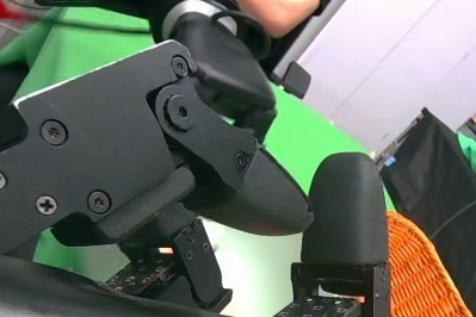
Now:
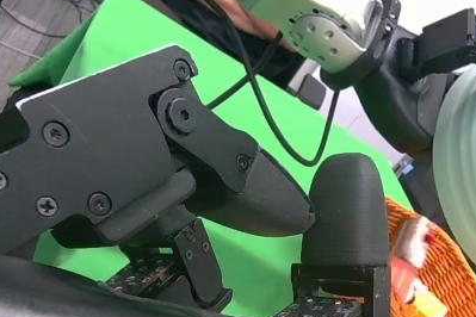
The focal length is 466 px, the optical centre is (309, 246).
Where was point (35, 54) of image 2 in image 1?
[12, 26]
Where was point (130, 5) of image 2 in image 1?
out of view
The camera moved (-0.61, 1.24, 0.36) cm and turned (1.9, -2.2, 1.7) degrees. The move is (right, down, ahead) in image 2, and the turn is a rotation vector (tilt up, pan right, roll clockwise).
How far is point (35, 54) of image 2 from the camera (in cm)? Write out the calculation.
Same point in image 1: (12, 26)
Lens distortion: small
Without the rotation = (12, 26) rotated by (-1.9, 2.2, -1.7) degrees = (35, 58)
Parallax in y = 58 - 54 = 4 px, too small to triangulate
Estimated depth ~ 178.7 cm
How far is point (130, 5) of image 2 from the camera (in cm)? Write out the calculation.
Same point in image 1: out of view, so can't triangulate
Estimated depth ~ 69.6 cm
